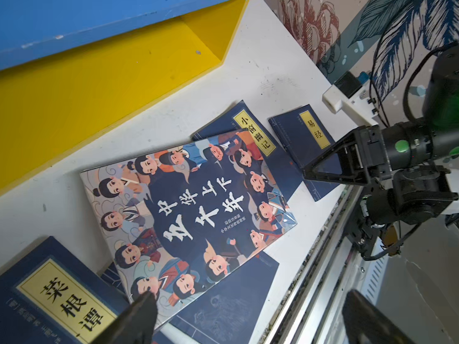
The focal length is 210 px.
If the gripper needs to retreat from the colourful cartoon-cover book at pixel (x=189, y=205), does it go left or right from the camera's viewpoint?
right

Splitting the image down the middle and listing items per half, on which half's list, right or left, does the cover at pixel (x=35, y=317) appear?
left

